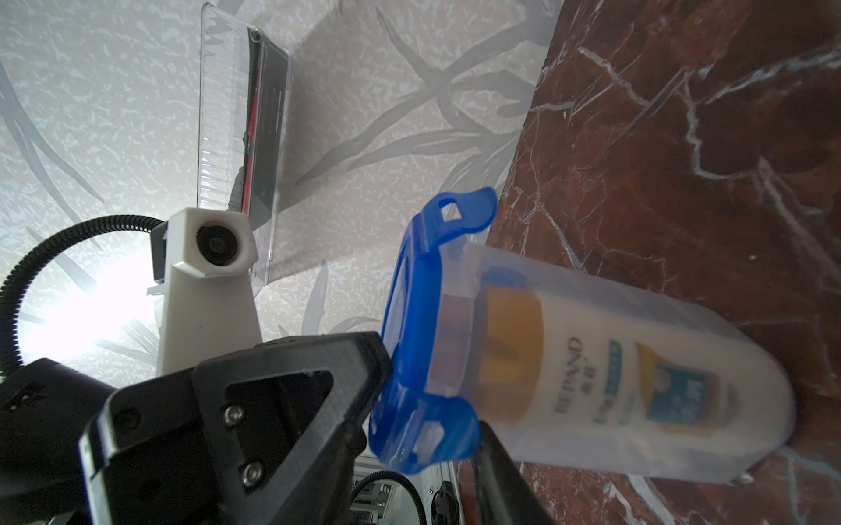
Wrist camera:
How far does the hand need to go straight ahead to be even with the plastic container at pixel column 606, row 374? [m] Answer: Approx. 0.008 m.
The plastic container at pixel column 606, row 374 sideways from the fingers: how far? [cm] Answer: Maybe 6.3 cm to the right.
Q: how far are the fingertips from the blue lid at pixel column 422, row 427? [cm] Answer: I estimate 1.1 cm.
